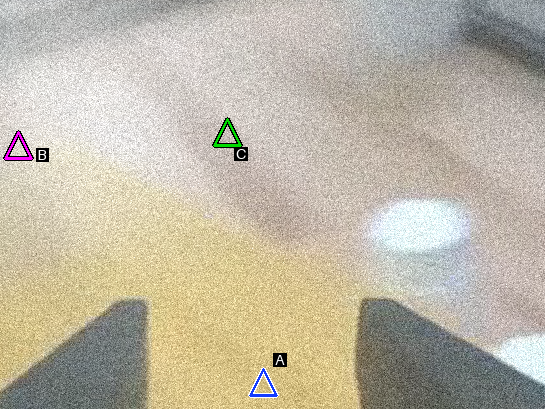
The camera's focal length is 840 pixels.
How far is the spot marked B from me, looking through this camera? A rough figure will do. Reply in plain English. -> Depth: 594mm.
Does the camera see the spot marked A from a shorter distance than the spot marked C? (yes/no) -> Yes.
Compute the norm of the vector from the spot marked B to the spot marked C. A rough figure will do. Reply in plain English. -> Estimated: 158mm.
